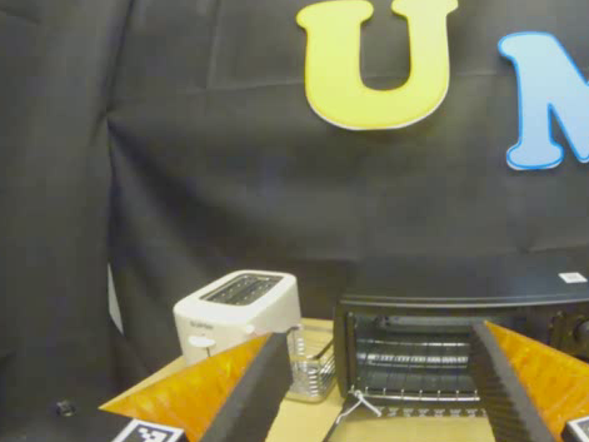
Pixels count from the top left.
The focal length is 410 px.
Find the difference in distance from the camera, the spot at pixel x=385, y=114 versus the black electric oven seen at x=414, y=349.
13.5 centimetres.
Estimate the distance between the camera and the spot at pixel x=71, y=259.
85.6 centimetres.
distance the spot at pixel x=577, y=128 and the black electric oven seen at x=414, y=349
57.9 centimetres.
